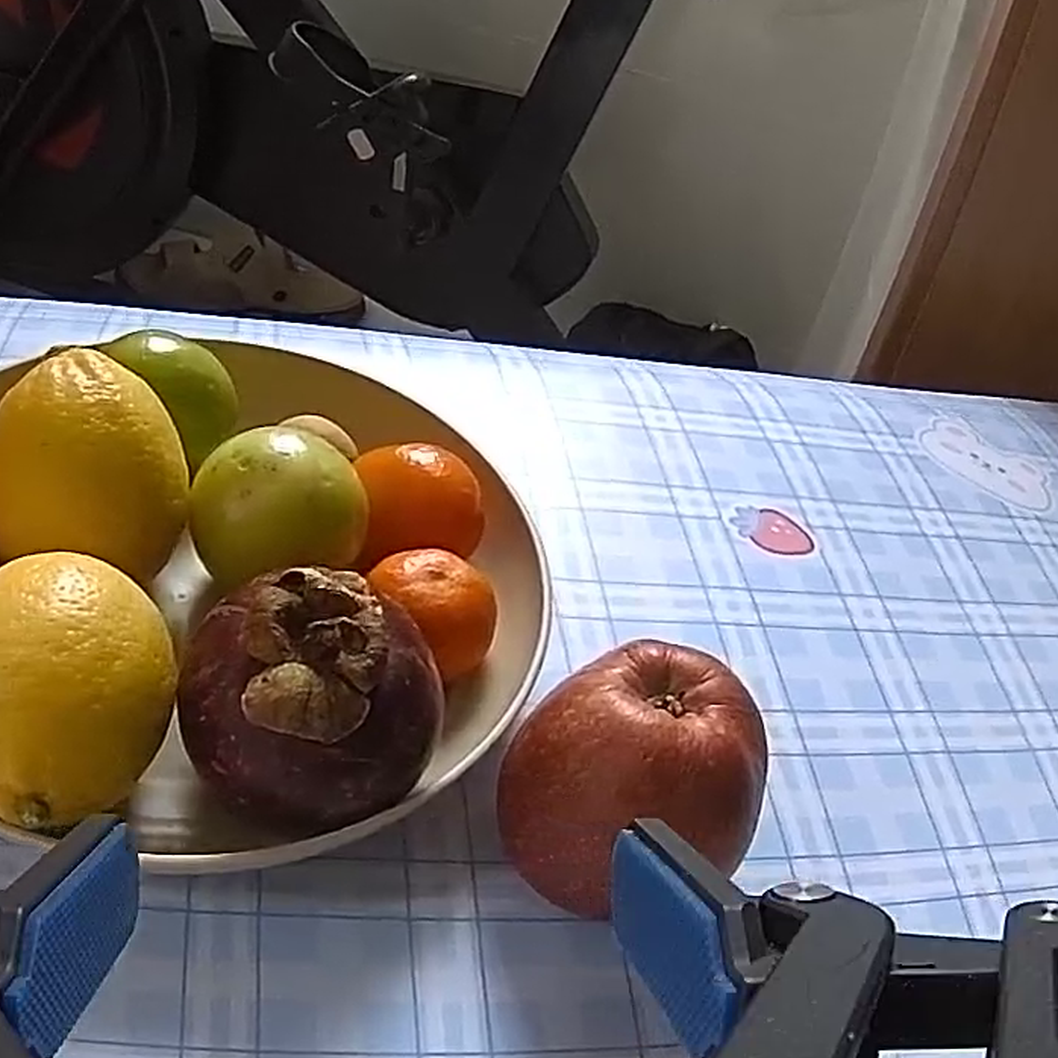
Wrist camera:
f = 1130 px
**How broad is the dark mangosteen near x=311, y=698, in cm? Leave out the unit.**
5.6

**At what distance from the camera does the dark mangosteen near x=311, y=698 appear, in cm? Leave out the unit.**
22.1

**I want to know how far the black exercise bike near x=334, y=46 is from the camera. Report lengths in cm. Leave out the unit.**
80.7

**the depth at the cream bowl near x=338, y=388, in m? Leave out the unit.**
0.356

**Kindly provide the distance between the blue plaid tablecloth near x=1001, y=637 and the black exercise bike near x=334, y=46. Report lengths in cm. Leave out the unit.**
67.3

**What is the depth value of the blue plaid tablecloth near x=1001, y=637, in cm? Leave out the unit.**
34.5

